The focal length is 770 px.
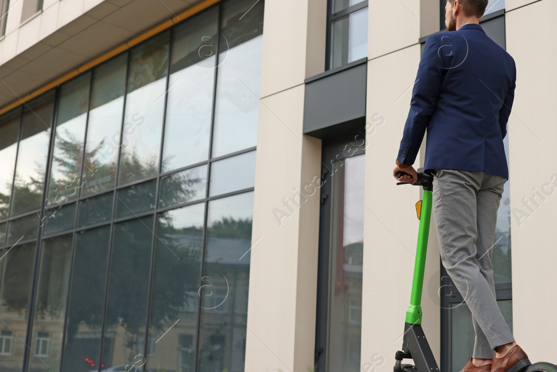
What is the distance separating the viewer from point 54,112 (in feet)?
52.6

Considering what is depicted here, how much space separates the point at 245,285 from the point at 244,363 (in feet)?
3.33

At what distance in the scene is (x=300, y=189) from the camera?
336 inches

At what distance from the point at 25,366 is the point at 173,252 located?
523 cm

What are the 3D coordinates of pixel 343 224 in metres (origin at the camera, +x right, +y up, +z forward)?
(0.72, -0.42, 8.44)

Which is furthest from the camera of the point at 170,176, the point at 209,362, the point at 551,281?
the point at 170,176

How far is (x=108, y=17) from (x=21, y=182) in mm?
5104

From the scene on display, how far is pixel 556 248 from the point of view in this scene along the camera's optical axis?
597cm

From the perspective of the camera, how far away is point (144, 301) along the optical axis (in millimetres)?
11830

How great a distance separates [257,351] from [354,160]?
234 centimetres

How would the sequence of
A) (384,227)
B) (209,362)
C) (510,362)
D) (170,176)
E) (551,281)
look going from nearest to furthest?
(510,362)
(551,281)
(384,227)
(209,362)
(170,176)

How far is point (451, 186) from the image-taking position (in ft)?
13.4

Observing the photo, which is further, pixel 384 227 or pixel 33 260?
pixel 33 260

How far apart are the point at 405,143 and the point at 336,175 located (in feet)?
14.3

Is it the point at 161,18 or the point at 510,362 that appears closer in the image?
the point at 510,362

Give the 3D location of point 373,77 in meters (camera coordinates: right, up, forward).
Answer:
(0.99, 1.13, 7.93)

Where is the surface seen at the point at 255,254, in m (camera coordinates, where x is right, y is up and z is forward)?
(-0.26, -0.78, 8.80)

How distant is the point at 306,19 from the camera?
890 cm

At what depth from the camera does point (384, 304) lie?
723 cm

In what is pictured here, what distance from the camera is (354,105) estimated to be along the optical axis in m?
8.06

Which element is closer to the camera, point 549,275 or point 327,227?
point 549,275

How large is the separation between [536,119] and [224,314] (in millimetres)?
5275

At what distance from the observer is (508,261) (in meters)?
6.73
